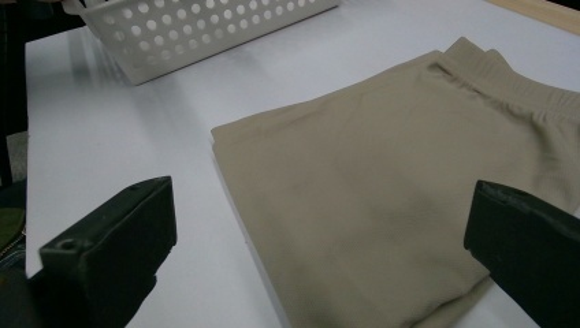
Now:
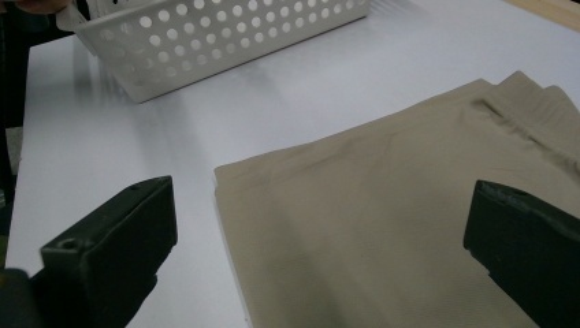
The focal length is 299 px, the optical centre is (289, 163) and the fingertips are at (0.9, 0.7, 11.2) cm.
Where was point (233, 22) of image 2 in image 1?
[220, 9]
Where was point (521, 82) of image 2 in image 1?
[465, 46]
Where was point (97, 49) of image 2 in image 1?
[100, 32]
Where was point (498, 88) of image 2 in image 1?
[448, 52]
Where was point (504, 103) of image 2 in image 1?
[452, 63]
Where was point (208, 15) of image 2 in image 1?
[198, 2]
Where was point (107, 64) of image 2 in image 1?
[108, 47]
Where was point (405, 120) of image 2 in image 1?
[373, 84]
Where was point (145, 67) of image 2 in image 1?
[143, 50]
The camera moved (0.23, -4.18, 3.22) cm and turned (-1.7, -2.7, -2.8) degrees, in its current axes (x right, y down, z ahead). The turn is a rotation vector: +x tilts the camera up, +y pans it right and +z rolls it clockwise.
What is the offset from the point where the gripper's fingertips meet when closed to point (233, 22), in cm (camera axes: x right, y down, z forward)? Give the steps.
Match in image 1: (220, 9)
Lens distortion: small
Corrected for the turn = (220, 9) rotated by (1.7, 2.7, 2.8) degrees = (242, -4)
Shift in y = -4 - 22 = -26 px
Pixels from centre = -4 - 163 = -167 px
Depth = (focal length * move down - pixels from centre * move ahead) / shift = (299 * (-4.18) - (-167) * 3.22) / (-26) = (-1249.82 - (-537.74)) / (-26) = -712.08 / (-26) = 27.4 cm
Right of the camera ≈ -5.2 cm
Down from the camera ≈ -13.1 cm
Offset = (right, down, depth) - fingertips = (-5.2, -13.1, 27.4) - (0.9, 0.7, 11.2) = (-6.1, -13.8, 16.2) cm
Would closing now pinch that exact spot? no
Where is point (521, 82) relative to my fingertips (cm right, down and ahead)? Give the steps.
Match in image 1: (465, 46)
Lens distortion: small
Corrected for the turn = (465, 46) rotated by (1.7, 2.7, 2.8) degrees = (493, 41)
Shift in y = 41 - 82 = -41 px
Pixels from centre = 41 - 163 = -122 px
Depth = (focal length * move down - pixels from centre * move ahead) / shift = (299 * (-4.18) - (-122) * 3.22) / (-41) = (-1249.82 - (-392.84)) / (-41) = -856.98 / (-41) = 20.9 cm
Right of the camera ≈ 16.5 cm
Down from the camera ≈ -5.8 cm
Offset = (right, down, depth) - fingertips = (16.5, -5.8, 20.9) - (0.9, 0.7, 11.2) = (15.6, -6.5, 9.7) cm
Would closing now pinch that exact spot? no
